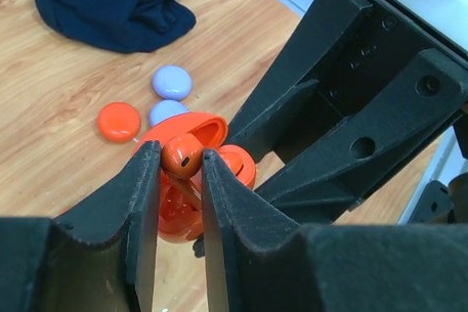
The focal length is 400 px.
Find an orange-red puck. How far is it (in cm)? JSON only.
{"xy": [120, 120], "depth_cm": 44.5}
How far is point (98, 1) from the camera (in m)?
0.50
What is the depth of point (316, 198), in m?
0.18
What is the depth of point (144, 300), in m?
0.09
